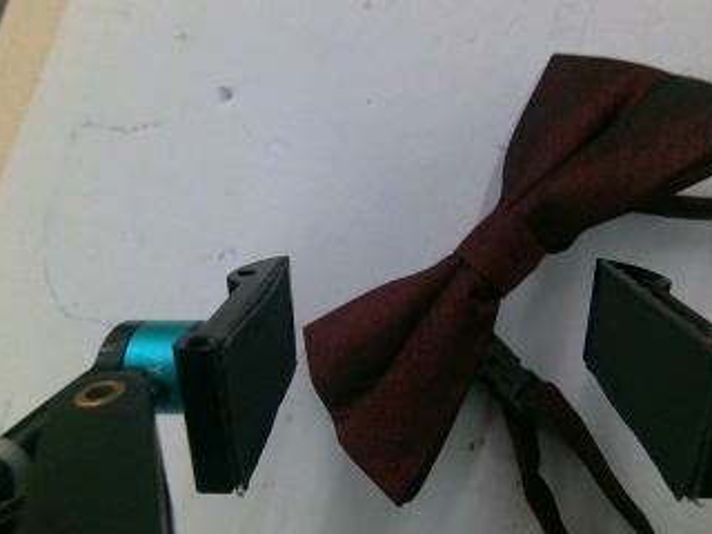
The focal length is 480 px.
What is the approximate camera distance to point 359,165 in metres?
0.16

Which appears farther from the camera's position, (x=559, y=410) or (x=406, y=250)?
(x=406, y=250)

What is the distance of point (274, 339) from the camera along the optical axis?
0.317 feet

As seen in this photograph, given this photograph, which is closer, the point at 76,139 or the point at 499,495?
the point at 499,495

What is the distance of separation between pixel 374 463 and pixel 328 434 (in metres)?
0.04

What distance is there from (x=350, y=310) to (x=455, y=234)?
3.9 cm

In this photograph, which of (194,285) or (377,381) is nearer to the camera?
(377,381)

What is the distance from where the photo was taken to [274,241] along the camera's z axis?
164 mm

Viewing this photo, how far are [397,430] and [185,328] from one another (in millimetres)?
53

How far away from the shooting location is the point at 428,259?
0.14m

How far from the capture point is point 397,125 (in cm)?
15.4

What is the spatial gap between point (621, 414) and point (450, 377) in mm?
37

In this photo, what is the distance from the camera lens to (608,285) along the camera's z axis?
91 millimetres

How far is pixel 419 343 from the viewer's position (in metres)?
0.11

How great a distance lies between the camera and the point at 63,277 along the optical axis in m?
0.19

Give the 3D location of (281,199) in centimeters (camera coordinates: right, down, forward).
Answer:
(-2.5, -2.3, 16.5)

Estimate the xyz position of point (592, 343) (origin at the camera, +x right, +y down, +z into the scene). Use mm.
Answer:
(57, 18, 112)

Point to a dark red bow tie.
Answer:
(501,256)
